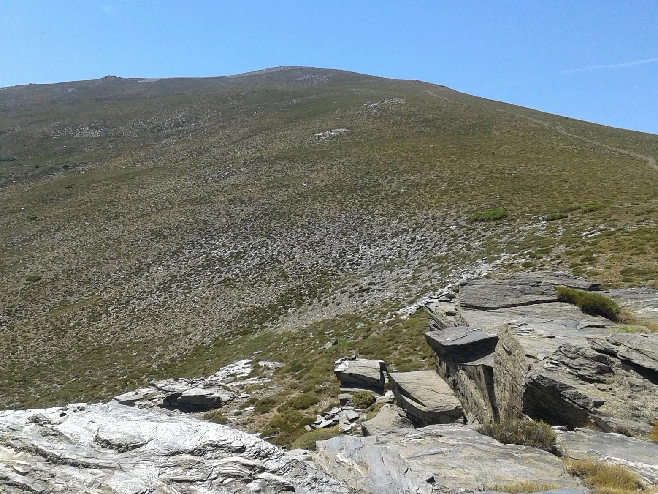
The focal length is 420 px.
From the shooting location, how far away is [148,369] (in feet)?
93.4

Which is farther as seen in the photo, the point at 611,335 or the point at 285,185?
the point at 285,185

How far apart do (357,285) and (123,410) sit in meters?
24.8

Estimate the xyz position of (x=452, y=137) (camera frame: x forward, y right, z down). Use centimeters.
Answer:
(6532, 1904, -1698)

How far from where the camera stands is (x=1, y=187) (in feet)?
224

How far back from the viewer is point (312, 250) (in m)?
41.4

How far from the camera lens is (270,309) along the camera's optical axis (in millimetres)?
33761

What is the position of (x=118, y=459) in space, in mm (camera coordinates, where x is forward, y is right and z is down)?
(7573, -3849, 3864)

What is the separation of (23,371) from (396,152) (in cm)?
5088

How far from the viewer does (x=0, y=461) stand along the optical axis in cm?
709

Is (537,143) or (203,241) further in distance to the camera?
(537,143)

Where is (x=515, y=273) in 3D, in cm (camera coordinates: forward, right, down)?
(2580, 1124, 155)

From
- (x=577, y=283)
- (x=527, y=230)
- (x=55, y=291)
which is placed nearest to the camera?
(x=577, y=283)

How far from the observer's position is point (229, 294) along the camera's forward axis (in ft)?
122

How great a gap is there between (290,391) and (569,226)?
2389 centimetres

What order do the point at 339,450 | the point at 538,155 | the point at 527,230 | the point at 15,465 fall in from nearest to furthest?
the point at 15,465 → the point at 339,450 → the point at 527,230 → the point at 538,155

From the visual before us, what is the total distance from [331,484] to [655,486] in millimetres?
5531

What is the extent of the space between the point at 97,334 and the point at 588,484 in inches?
1412

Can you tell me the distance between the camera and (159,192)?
61.5m

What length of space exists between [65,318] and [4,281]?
43.0 feet

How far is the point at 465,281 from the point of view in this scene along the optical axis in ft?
84.4

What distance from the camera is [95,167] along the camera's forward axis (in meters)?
74.9

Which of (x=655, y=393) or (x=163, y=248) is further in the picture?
(x=163, y=248)
